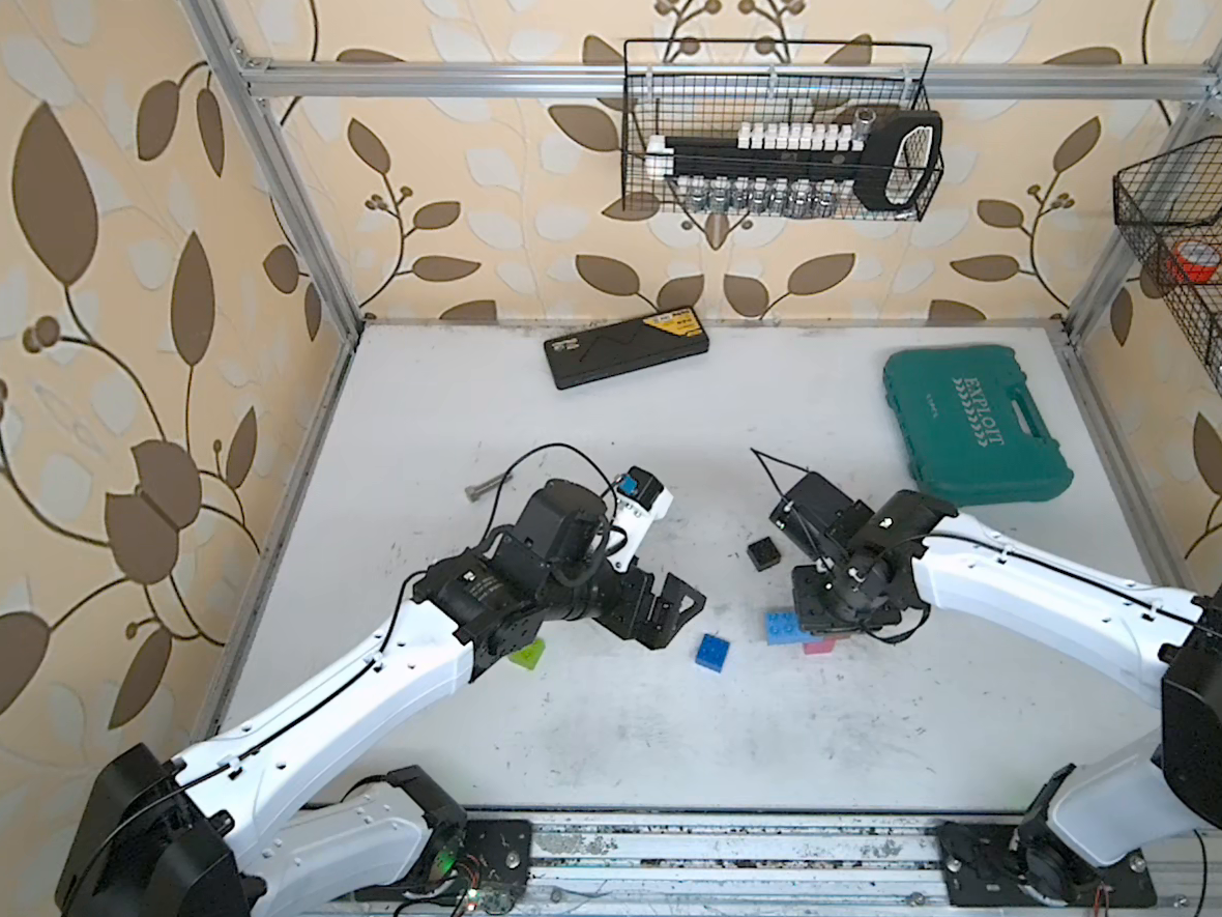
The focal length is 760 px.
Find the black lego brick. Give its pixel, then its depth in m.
(762, 555), 0.950 m
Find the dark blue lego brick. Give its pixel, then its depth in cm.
(710, 652), 87.8 cm
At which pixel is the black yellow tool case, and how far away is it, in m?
(593, 352), 1.169 m
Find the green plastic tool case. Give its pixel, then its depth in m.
(970, 422), 1.040 m
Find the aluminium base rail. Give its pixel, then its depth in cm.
(642, 867), 76.6 cm
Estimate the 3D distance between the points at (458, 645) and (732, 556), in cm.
49.8
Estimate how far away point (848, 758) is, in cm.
82.6
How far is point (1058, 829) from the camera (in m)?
0.64
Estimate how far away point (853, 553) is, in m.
0.62
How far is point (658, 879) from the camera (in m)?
0.75
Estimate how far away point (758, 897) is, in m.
0.75
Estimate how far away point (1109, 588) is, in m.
0.49
